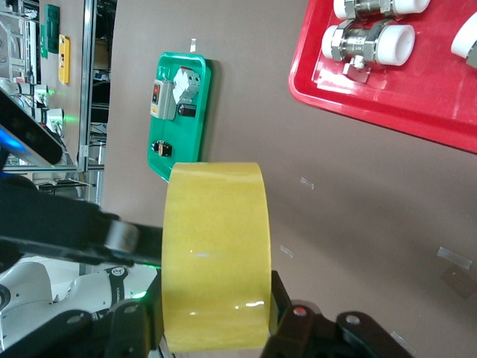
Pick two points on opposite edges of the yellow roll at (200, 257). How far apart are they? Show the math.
True size ≈ 4.7 cm
Edges: (162, 257), (270, 257)
Apparent size = 270 - 162 = 108 px
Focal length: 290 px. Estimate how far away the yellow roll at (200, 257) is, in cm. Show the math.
Distance = focal length · true size / apparent size = 290 · 4.7 / 108 = 12.6 cm
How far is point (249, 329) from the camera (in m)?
0.13
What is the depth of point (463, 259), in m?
0.30
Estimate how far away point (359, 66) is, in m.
0.35
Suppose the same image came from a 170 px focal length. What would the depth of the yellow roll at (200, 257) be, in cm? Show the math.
Distance = focal length · true size / apparent size = 170 · 4.7 / 108 = 7.4 cm
